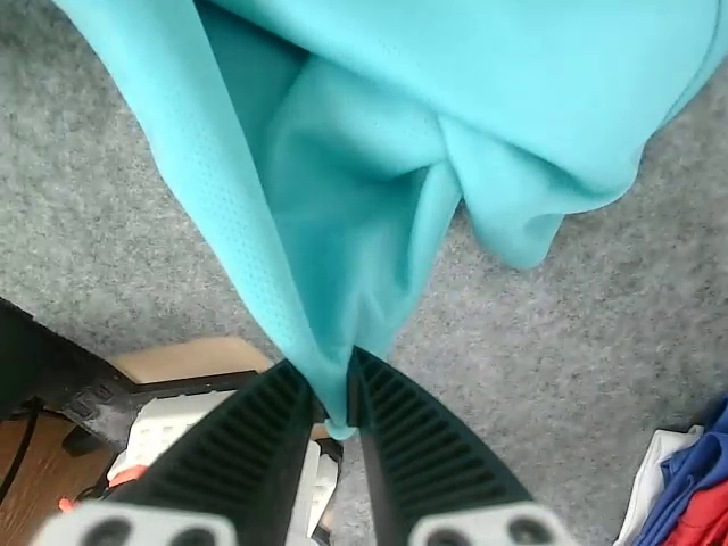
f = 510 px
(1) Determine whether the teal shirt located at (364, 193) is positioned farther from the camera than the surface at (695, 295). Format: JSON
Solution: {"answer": false}
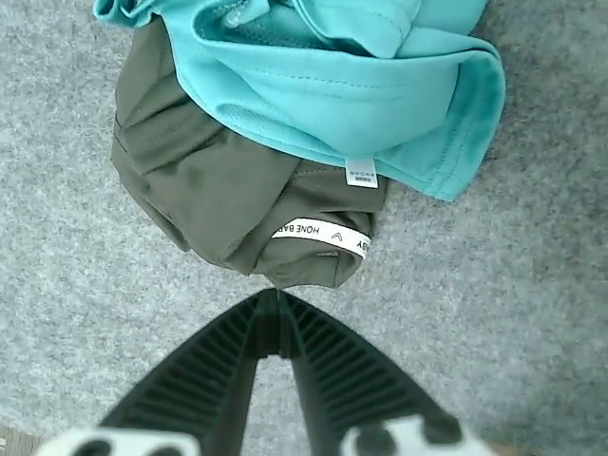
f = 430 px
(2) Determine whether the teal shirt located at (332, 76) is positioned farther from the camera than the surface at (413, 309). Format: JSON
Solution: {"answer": false}
